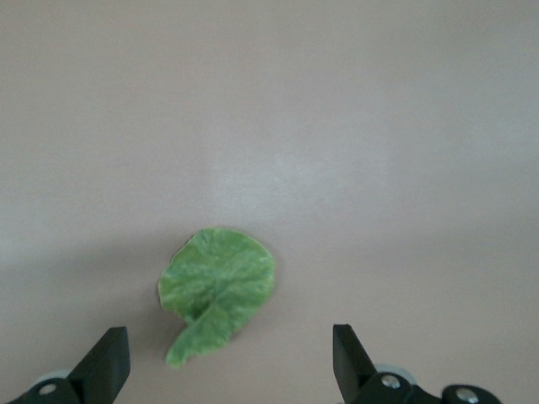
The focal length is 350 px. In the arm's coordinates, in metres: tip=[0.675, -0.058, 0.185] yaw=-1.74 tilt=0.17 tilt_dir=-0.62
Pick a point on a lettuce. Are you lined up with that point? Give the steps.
Lettuce: pixel (217, 296)
Going straight down, the gripper lands at: (228, 270)
Offset right in the image ≈ -0.012 m
Offset up in the image ≈ -0.026 m
Image right, in the arm's axes = (cos(yaw), sin(yaw)) = (cos(-1.74), sin(-1.74)) = (-0.168, -0.986)
Image up, in the arm's axes = (-sin(yaw), cos(yaw)) = (0.986, -0.168)
Move = offset right · image right + offset up · image up = -0.012 · (-0.168, -0.986) + (-0.026) · (0.986, -0.168) = (-0.024, 0.016) m
Target = tip + move = (0.675, -0.058) + (-0.024, 0.016) = (0.651, -0.042) m
Distance to move = √((-0.024)² + 0.016²) = 0.029 m
Lined up (within 0.02 m)? 0.029 ≥ 0.02, so no
